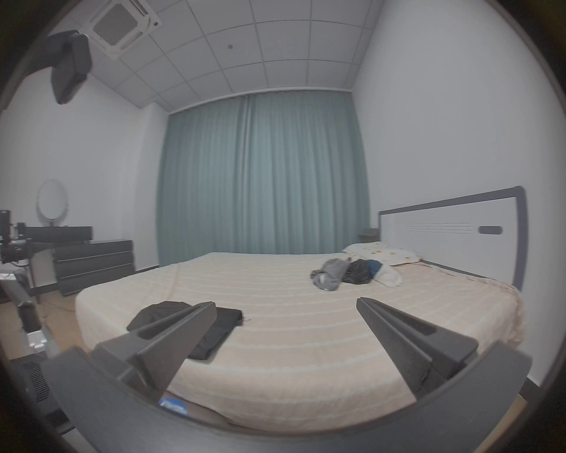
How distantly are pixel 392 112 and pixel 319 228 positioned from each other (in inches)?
61.00

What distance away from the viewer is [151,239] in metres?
2.016

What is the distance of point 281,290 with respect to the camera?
0.692 metres

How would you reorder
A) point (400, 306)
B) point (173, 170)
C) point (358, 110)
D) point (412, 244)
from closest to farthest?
1. point (400, 306)
2. point (412, 244)
3. point (358, 110)
4. point (173, 170)

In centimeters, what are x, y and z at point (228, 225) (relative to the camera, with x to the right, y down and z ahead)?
(-72.7, -1.8, 200.3)

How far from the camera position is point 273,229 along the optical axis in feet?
6.392

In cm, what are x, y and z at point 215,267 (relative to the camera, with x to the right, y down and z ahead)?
(-49.8, 30.3, 106.2)

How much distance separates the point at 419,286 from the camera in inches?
21.81

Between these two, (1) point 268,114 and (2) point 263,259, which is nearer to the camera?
(2) point 263,259

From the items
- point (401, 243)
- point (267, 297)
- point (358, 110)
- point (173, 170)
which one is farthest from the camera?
point (173, 170)

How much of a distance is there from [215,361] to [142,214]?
2629mm

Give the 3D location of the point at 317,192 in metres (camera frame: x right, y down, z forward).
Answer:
(0.453, -0.446, 1.903)

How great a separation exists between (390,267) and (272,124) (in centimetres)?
224.2

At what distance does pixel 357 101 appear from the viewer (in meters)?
1.746

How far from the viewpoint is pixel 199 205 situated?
204.8cm

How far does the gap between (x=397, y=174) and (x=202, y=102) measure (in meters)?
3.126

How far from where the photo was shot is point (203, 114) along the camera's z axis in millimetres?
2065

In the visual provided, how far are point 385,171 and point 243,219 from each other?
5.919ft

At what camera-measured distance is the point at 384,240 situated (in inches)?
57.93

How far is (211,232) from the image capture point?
6.649 ft

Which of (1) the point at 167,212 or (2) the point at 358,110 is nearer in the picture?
(2) the point at 358,110

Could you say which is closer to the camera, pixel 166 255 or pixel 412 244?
pixel 412 244

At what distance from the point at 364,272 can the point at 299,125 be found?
6.778 ft
